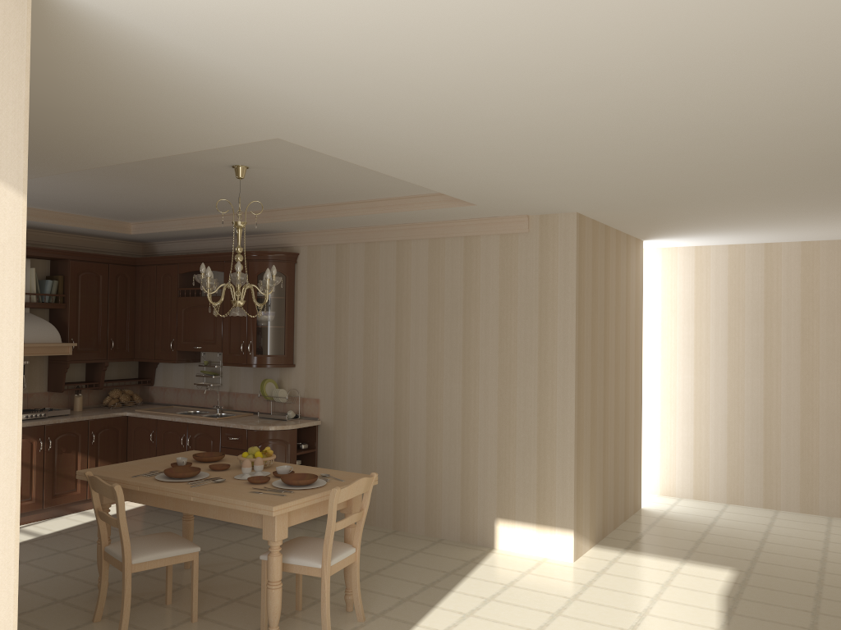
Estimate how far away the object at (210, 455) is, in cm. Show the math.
Endpoints: (192, 456), (223, 453)
Real span ≈ 20.0 cm
Span in pixels = √((223 − 192)² + (456 − 453)²) = 31 px
Focal length ≈ 730 px
Depth = focal length × real span ÷ span in pixels = 730 × 20.0 ÷ 31 = 471.0 cm
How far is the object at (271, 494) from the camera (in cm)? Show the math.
Endpoints: (251, 492), (286, 496)
Real span ≈ 18.4 cm
Span in pixels = √((286 − 251)² + (496 − 492)²) = 35 px
Depth = focal length × real span ÷ span in pixels = 730 × 18.4 ÷ 35 = 383.8 cm
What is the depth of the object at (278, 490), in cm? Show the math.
Endpoints: (263, 488), (292, 493)
Real span ≈ 15.9 cm
Span in pixels = √((292 − 263)² + (493 − 488)²) = 29 px
Depth = focal length × real span ÷ span in pixels = 730 × 15.9 ÷ 29 = 400.2 cm
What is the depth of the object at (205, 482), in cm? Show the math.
Endpoints: (190, 485), (225, 479)
Real span ≈ 19.5 cm
Span in pixels = √((225 − 190)² + (485 − 479)²) = 36 px
Depth = focal length × real span ÷ span in pixels = 730 × 19.5 ÷ 36 = 395.4 cm
